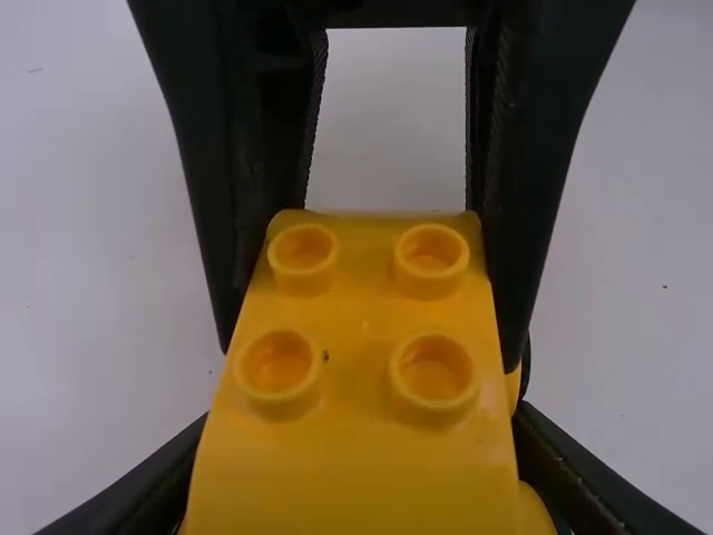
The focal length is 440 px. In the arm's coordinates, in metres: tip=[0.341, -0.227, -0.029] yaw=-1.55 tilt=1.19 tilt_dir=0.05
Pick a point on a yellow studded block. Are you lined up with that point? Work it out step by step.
Yellow studded block: pixel (368, 474)
Where the gripper would land if lowered vertically: (368, 429)
Gap right in the picture ≈ 0.003 m
Gap up in the picture ≈ -0.020 m
Picture right, in the arm's axes = (cos(yaw), sin(yaw)) = (cos(-1.55), sin(-1.55)) = (0.021, -1.000)
Picture up, in the arm's axes = (-sin(yaw), cos(yaw)) = (1.000, 0.021)
Move = gap right * picture right + gap up * picture up = 0.003 * (0.021, -1.000) + (-0.020) * (1.000, 0.021) = (-0.020, -0.003) m
New position = tip + move = (0.341, -0.227) + (-0.020, -0.003) = (0.321, -0.230) m
Distance to move = sqrt((-0.020)^2 + (-0.003)^2) = 0.02022 m
Lined up (within 0.02 m)? 0.02022 >= 0.02, so no
